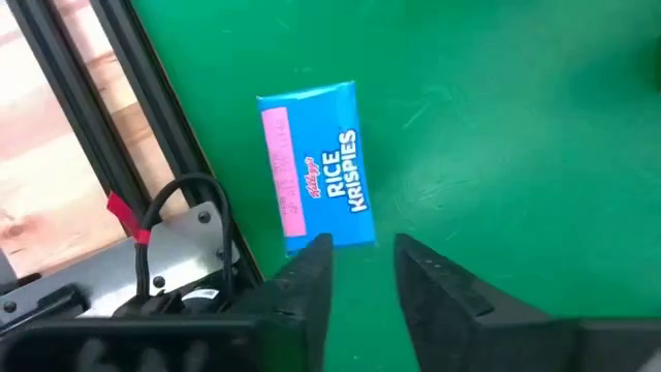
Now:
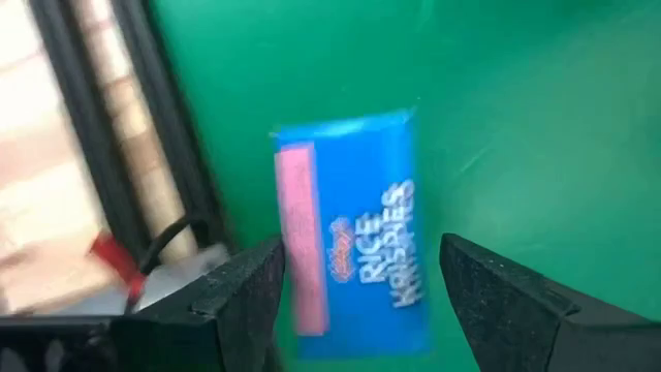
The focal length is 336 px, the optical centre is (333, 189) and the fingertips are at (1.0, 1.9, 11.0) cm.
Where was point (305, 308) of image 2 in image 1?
[290, 218]
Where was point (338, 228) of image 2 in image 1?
[310, 161]
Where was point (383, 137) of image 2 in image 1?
[337, 99]
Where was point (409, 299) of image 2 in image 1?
[362, 205]
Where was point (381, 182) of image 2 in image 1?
[338, 127]
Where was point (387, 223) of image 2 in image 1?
[344, 154]
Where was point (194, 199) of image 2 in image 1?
[183, 162]
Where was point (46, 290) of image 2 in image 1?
[50, 256]
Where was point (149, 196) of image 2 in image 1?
[141, 162]
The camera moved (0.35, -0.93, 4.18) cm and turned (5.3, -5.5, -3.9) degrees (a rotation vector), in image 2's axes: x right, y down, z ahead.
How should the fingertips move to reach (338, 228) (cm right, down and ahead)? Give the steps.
In image 1: (310, 161)
Lens distortion: small
Without the rotation = (310, 161) rotated by (-5.3, 5.5, 3.9) degrees = (343, 192)
Shift in y = 192 - 228 = -36 px
Pixels from centre = 192 - 189 = 3 px
Depth = (focal length * move down - pixels from centre * move ahead) / shift = (336 * (-0.93) - 3 * 4.18) / (-36) = (-312.48 - 12.54) / (-36) = -325.02 / (-36) = 9.0 cm
Right of the camera = (x - centre x) * depth / focal length = (338 - 333) * 9.0 / 336 = 0.1 cm
Down from the camera = (y - centre y) * depth / focal length = (228 - 189) * 9.0 / 336 = 1.0 cm
Offset = (right, down, depth) - fingertips = (0.1, 1.0, 9.0) - (1.0, 1.9, 11.0) = (-0.9, -0.9, -2.0) cm
Would the fingertips close on that exact spot? maybe
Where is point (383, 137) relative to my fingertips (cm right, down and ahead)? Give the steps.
In image 1: (337, 99)
Lens distortion: small
Without the rotation = (337, 99) rotated by (-5.3, 5.5, 3.9) degrees = (374, 133)
Shift in x = 374 - 383 = -9 px, too small to triangulate
Depth by eye ≈ 9.6 cm
Right of the camera = (x - centre x) * depth / focal length = (383 - 333) * 9.6 / 336 = 1.4 cm
Down from the camera = (y - centre y) * depth / focal length = (137 - 189) * 9.6 / 336 = -1.5 cm
Offset = (right, down, depth) - fingertips = (1.4, -1.5, 9.6) - (1.0, 1.9, 11.0) = (0.4, -3.4, -1.4) cm
Would the fingertips close on that exact spot? no
